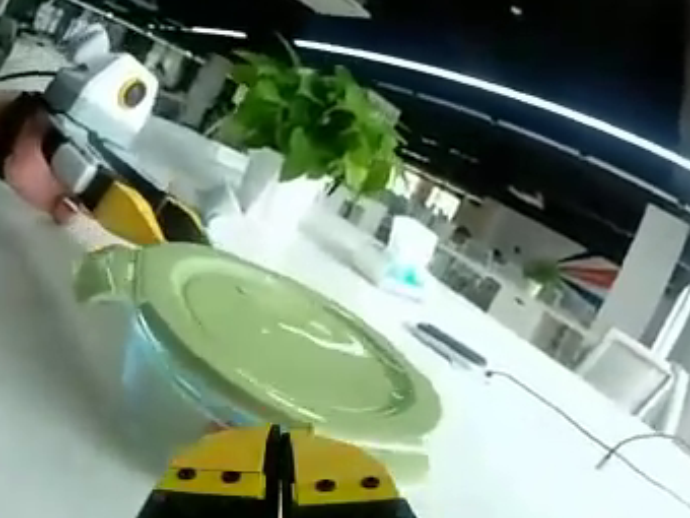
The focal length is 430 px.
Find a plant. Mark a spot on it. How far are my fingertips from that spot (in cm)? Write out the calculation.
Where the fingertips would meet: pixel (323, 400), depth ≈ 12.8 cm
Plant: pixel (331, 128), depth ≈ 69.5 cm
Forward = object depth − fingertip depth = 69.5 − 12.8 = 56.7 cm
Right of the fingertips ≈ 6.1 cm
Down from the fingertips ≈ -21.3 cm
Straight-line distance = √(forward² + right² + down²) = √(56.7² + 6.1² + (-21.3)²) = 60.9 cm
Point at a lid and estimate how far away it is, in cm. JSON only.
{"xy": [272, 344], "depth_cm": 19.5}
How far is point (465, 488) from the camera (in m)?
0.254
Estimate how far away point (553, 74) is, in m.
3.185
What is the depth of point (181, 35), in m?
5.450
